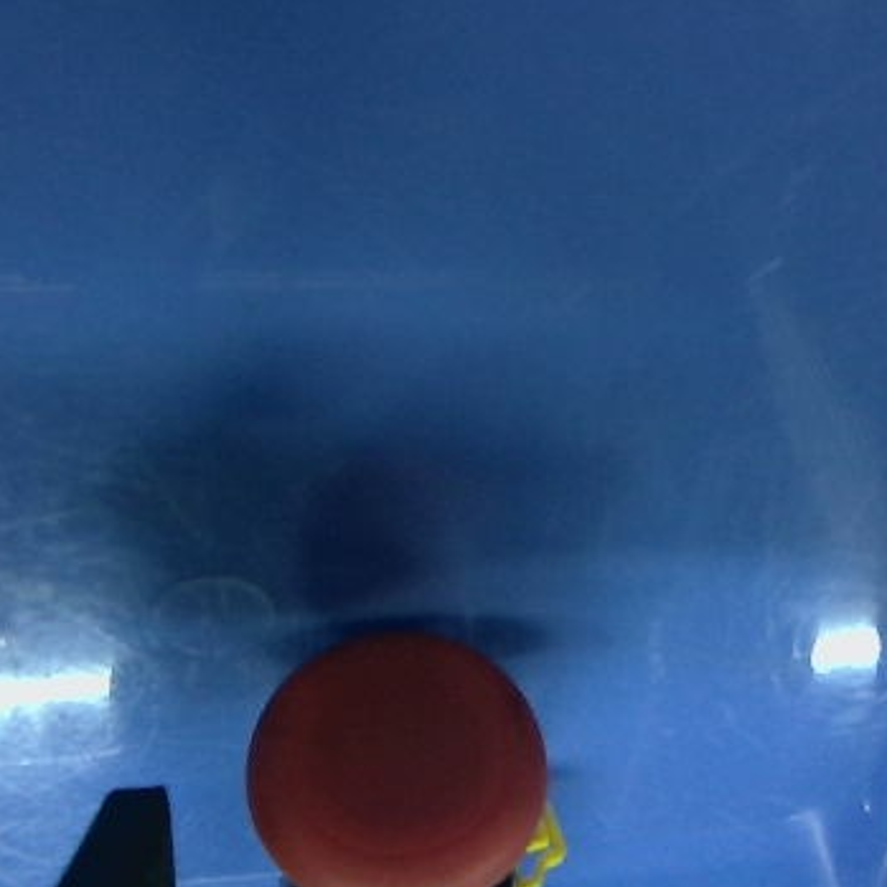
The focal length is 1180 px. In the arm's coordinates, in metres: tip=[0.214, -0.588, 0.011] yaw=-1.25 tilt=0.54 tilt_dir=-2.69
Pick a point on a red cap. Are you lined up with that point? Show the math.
Red cap: pixel (395, 766)
Where the gripper would land: (502, 679)
Offset right in the image ≈ -0.017 m
Offset up in the image ≈ 0.014 m (measured in the arm's xy plane; from this camera angle, the point appears below the landing spot)
Image right, in the arm's axes = (cos(yaw), sin(yaw)) = (cos(-1.25), sin(-1.25)) = (0.315, -0.949)
Image up, in the arm's axes = (-sin(yaw), cos(yaw)) = (0.949, 0.315)
Move = offset right * image right + offset up * image up = -0.017 * (0.315, -0.949) + 0.014 * (0.949, 0.315) = (0.008, 0.021) m
Goal = tip + move = (0.214, -0.588) + (0.008, 0.021) = (0.222, -0.567) m
Length of the move = sqrt(0.008^2 + 0.021^2) = 0.022 m
Lined up (within 0.02 m)? 0.022 >= 0.02, so no
